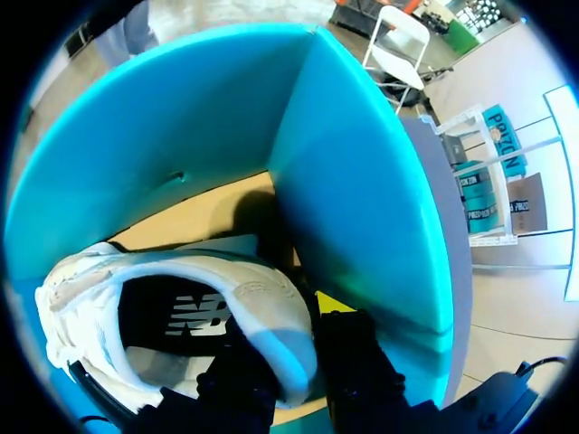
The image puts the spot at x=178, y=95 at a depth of 0.043 meters.
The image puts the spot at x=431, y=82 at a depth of 1.279 meters.
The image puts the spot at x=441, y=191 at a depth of 0.246 meters.
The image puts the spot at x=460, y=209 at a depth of 0.260 meters.
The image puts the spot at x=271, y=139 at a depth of 0.109 meters.
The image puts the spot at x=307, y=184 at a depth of 0.094 meters.
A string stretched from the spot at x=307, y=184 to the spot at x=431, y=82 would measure 2.364 meters.
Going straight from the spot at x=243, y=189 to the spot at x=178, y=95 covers 0.118 meters.
